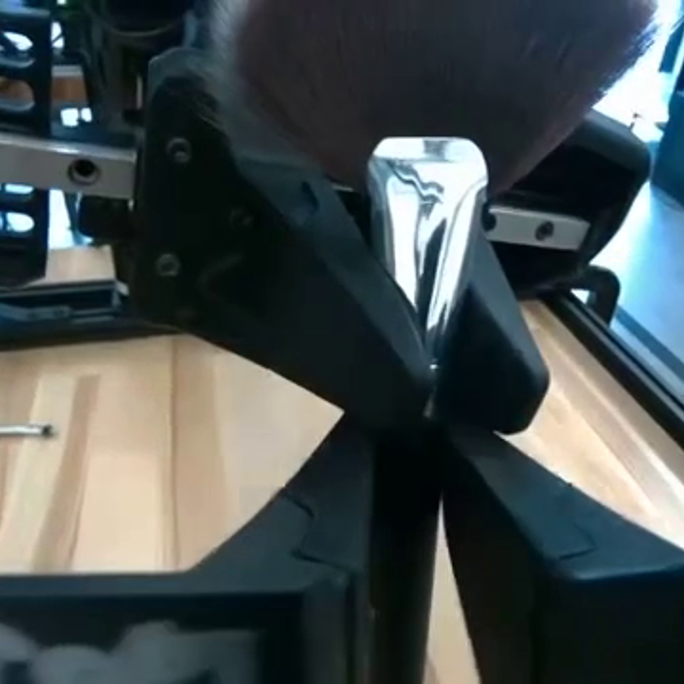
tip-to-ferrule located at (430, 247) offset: right by 0.1 inches, up by 1.3 inches, forward by 0.3 inches
